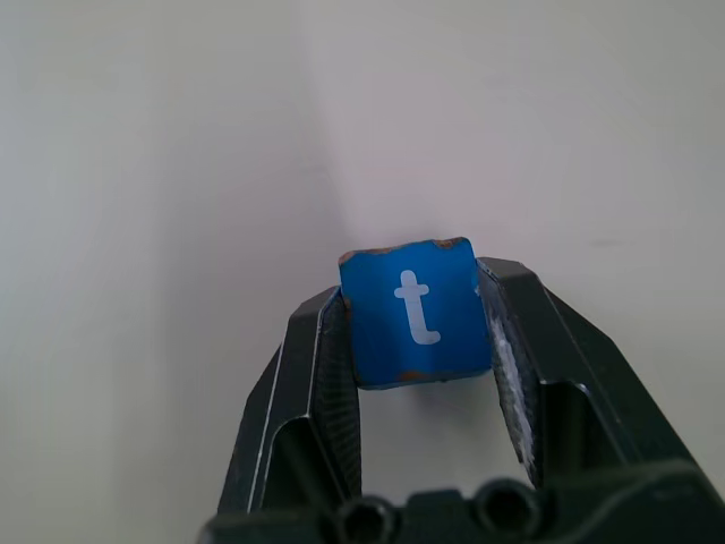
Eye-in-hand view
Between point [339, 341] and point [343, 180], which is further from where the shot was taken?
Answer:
Point [343, 180]
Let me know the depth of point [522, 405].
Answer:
Approx. 0.070 m
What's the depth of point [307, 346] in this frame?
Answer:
Approx. 0.076 m
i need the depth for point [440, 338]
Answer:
Approx. 0.098 m
